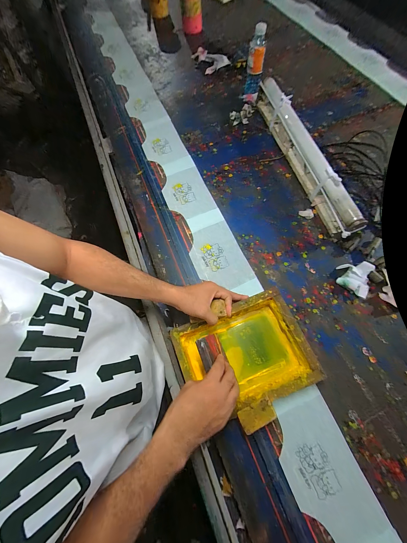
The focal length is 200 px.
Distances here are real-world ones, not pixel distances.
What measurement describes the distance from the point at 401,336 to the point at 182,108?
1.023 m

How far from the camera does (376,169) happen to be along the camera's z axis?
0.583m

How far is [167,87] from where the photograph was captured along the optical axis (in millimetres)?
853

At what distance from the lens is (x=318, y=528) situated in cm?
36.4

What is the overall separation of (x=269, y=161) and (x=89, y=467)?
2.679 feet

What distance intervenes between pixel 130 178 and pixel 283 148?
0.524 metres

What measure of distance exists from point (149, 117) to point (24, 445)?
987 millimetres

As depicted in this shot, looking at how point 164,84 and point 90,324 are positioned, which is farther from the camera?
point 164,84

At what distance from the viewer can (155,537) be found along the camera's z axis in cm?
114.9

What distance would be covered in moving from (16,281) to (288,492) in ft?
1.868

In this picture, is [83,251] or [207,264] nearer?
[83,251]

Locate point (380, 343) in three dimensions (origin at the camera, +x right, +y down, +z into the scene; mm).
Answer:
(402, 164, 457)

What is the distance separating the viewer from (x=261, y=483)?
0.391m

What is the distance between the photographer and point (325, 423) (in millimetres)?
411

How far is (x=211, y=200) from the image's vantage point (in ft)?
2.028

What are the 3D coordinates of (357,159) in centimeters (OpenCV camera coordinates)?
(47.9, -34.6, 62.4)

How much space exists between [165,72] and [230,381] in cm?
126.3

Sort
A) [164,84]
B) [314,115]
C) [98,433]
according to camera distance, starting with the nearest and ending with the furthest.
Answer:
[98,433], [314,115], [164,84]

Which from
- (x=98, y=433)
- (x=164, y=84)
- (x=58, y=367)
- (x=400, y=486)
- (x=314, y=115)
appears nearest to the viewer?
(x=58, y=367)

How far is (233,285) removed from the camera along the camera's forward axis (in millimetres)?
524

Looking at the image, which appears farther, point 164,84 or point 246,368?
point 164,84

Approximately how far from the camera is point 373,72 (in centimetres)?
96.0

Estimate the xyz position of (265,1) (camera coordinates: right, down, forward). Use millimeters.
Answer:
(394, -1708, 1272)
